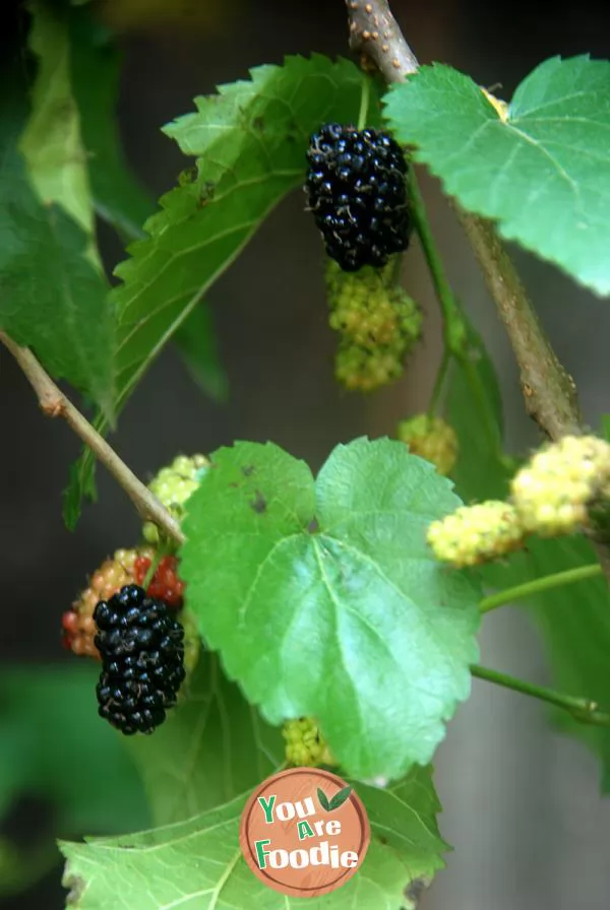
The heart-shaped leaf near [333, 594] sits 19.7cm from the camera.
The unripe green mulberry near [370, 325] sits 23.1cm from the camera.
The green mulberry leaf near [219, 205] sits 22.7cm from the camera.
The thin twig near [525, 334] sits 20.9cm from the camera.
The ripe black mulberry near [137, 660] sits 20.4cm from the camera.
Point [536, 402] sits 20.5cm from the camera.
